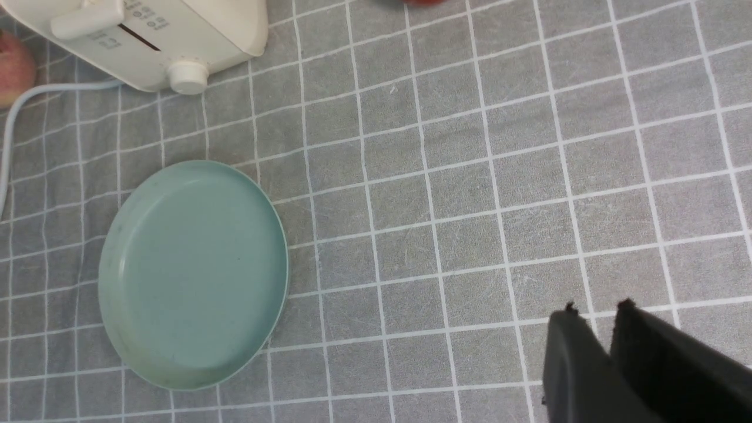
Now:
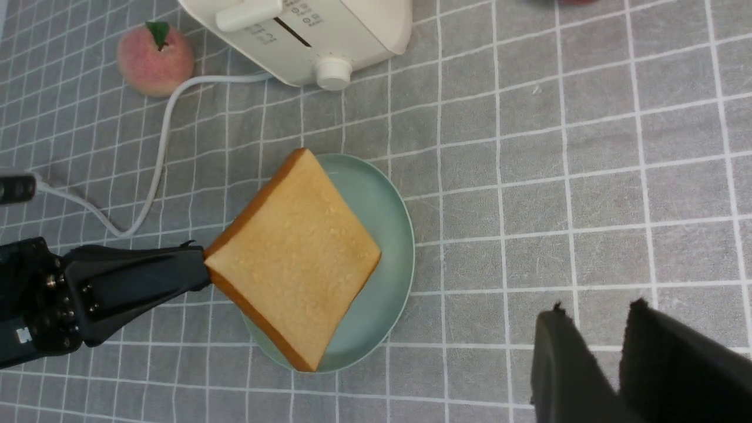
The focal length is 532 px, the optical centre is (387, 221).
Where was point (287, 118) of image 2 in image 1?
[145, 125]
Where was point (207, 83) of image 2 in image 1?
[53, 92]
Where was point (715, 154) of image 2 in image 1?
[550, 142]
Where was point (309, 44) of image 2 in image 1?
[158, 48]
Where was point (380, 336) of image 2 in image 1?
[259, 344]
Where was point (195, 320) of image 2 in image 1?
[59, 348]
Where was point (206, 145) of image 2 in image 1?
[57, 159]
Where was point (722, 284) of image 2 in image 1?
[563, 259]
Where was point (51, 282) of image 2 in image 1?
moved
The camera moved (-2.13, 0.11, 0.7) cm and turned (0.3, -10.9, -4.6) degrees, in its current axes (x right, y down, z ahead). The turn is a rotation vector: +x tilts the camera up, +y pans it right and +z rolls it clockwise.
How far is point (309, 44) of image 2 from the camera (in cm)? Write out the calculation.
Same point in image 1: (158, 48)
Lens distortion: small
Corrected for the turn = (158, 48) rotated by (-0.3, 10.9, 4.6) degrees = (284, 48)
Parallax in x = 284 - 309 = -25 px
Pixels from centre = 284 - 387 = -103 px
Depth = (focal length · move right - pixels from centre · move ahead) / parallax = (532 · (-2.13) - (-103) · 0.7) / (-25) = (-1133.16 - (-72.1)) / (-25) = -1061.06 / (-25) = 42.4 cm
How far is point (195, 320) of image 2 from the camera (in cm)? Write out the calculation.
Same point in image 1: (59, 348)
Lens distortion: small
Corrected for the turn = (59, 348) rotated by (-0.3, 10.9, 4.6) degrees = (177, 319)
Parallax in x = 177 - 195 = -18 px
Pixels from centre = 177 - 387 = -210 px
Depth = (focal length · move right - pixels from centre · move ahead) / parallax = (532 · (-2.13) - (-210) · 0.7) / (-18) = (-1133.16 - (-147)) / (-18) = -986.16 / (-18) = 54.8 cm
